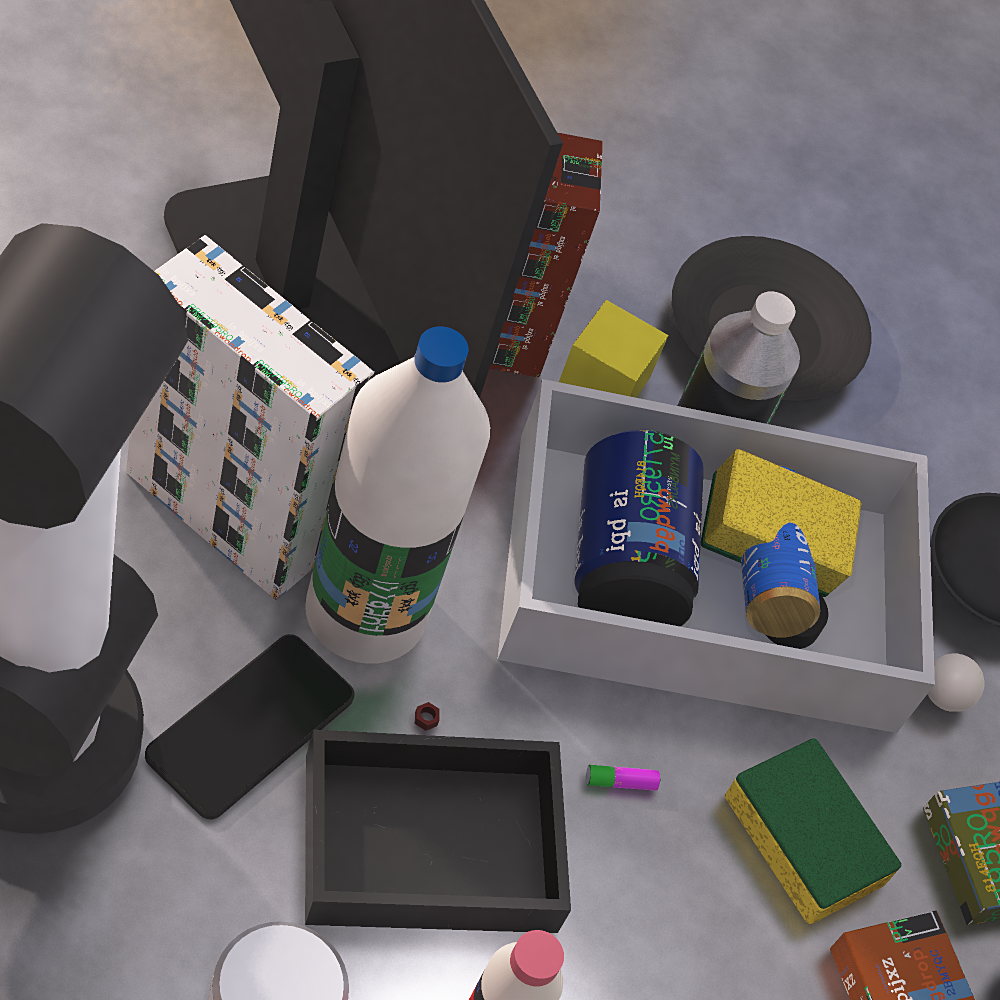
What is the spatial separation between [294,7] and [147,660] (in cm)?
47.9

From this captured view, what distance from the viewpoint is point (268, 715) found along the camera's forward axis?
141.6cm

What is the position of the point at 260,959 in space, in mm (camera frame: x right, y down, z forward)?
(-149, 286, 1291)

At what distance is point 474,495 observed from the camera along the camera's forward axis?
1561 mm

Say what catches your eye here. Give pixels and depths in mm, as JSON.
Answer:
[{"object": "bottle", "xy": [397, 502], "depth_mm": 1295}, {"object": "ball", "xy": [956, 683], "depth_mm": 1508}]

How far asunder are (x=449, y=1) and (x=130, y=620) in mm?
423

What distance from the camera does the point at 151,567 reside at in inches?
57.89

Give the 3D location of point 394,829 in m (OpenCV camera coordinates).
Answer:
(-0.071, 0.221, 1.393)

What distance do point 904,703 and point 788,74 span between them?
669 millimetres

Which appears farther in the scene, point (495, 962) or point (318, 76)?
point (318, 76)

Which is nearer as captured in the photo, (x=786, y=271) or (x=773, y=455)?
(x=773, y=455)

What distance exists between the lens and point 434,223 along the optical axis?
4.417 feet

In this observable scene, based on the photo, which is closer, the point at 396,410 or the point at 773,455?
the point at 396,410

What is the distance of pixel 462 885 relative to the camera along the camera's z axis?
4.531 ft

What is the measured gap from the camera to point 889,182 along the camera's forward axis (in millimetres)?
1837

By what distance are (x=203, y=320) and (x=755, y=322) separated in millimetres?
419

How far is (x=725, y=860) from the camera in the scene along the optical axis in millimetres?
1434

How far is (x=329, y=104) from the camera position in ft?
4.67
